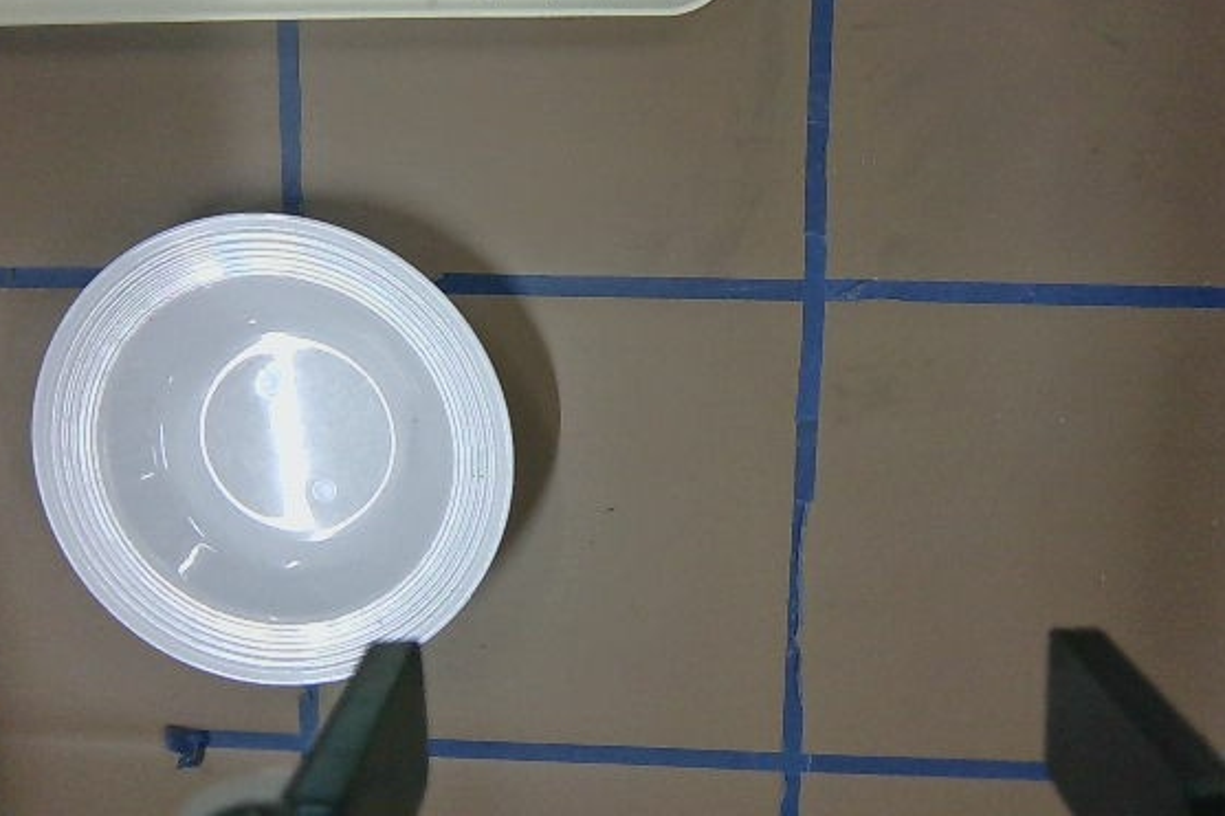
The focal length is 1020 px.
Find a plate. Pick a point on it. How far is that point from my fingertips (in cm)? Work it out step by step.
Where the fingertips would meet: pixel (728, 656), depth ≈ 16.0 cm
Plate: pixel (269, 445), depth ≈ 49.5 cm
Ahead = object depth − fingertip depth = 49.5 − 16.0 = 33.5 cm
Right of the fingertips ≈ -19.7 cm
Down from the fingertips ≈ 1.8 cm
Total distance = √(ahead² + right² + down²) = √(33.5² + (-19.7)² + 1.8²) = 38.9 cm
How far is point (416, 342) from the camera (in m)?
0.461
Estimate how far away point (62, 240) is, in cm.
48.8
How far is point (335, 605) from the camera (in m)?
0.491
